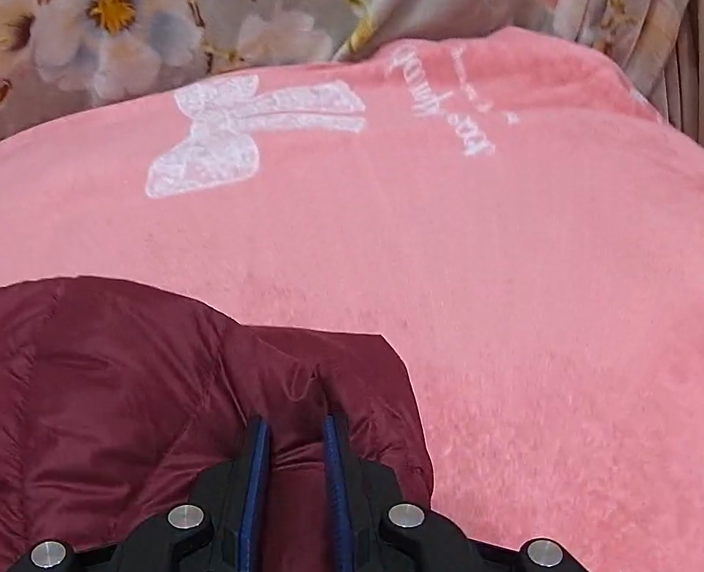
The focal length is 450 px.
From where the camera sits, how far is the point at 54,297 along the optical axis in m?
0.132

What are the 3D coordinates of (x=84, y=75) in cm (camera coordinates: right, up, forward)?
(-34.3, 28.9, 47.8)

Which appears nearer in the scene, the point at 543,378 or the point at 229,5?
the point at 543,378

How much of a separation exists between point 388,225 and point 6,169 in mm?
471

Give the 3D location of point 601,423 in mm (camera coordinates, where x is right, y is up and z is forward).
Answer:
(112, -58, 173)

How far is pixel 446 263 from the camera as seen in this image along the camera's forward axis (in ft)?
0.858

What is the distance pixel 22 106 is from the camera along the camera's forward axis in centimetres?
46.5

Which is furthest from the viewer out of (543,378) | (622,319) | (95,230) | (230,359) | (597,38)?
(597,38)

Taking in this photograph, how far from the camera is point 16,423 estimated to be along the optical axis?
0.327 ft

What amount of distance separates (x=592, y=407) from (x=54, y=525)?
0.680 feet

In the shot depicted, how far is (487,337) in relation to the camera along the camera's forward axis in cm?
21.8

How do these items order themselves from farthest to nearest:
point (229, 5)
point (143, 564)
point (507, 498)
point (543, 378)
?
point (229, 5)
point (543, 378)
point (507, 498)
point (143, 564)

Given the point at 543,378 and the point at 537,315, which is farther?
the point at 537,315

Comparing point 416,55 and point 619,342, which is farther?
point 416,55

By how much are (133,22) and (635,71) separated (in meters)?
0.714

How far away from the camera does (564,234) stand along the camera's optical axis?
279 millimetres

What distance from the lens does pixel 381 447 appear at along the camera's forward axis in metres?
0.113

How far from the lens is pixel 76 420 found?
99 millimetres

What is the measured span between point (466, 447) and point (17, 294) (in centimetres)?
18.6

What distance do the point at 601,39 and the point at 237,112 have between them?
0.534m

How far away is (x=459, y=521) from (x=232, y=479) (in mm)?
102

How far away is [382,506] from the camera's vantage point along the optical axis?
0.079 metres

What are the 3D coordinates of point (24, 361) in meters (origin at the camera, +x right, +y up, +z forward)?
(-0.102, -0.022, 0.114)
